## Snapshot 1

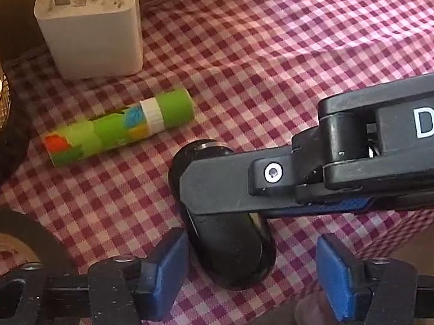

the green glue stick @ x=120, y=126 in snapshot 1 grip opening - 1.4cm
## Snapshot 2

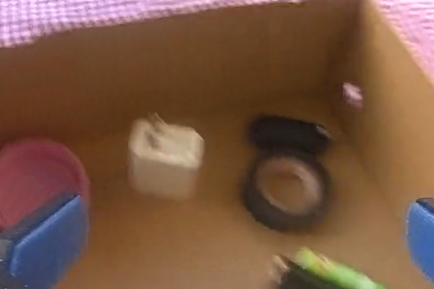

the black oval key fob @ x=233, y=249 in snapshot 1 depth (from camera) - 14.7cm
